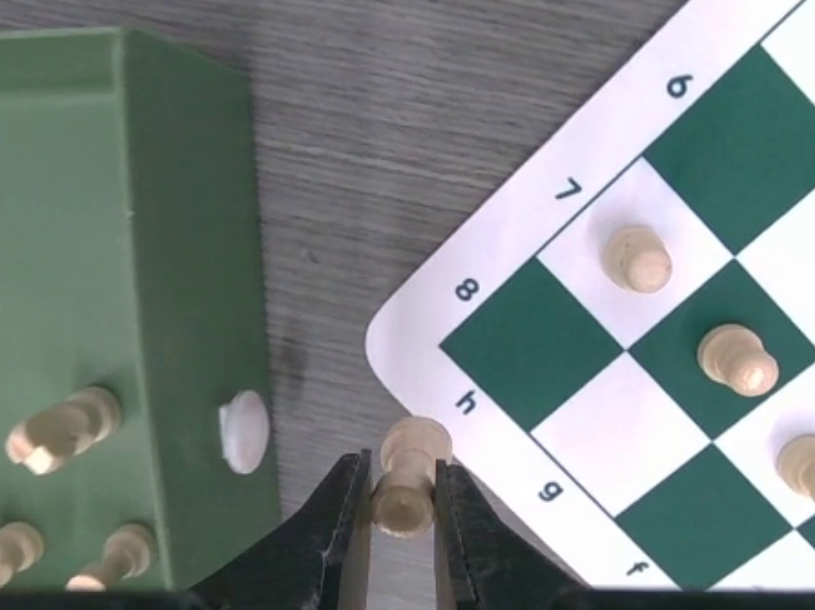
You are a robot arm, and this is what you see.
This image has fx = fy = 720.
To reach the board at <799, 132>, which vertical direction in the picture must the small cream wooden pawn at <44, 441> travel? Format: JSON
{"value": "up"}
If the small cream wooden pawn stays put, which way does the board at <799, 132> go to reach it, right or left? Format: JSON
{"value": "left"}
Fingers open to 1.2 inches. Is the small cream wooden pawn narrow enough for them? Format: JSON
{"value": true}
